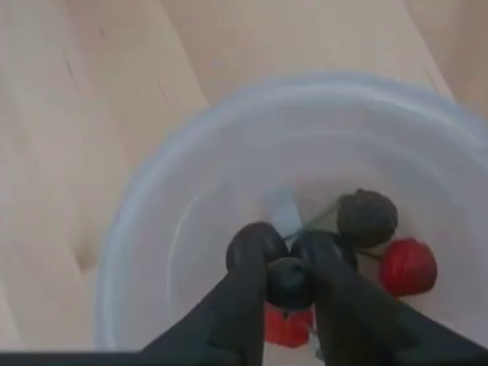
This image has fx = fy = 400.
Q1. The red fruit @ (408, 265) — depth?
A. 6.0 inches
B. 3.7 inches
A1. A

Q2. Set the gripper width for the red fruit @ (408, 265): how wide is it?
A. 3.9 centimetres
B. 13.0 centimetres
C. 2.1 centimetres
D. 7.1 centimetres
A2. C

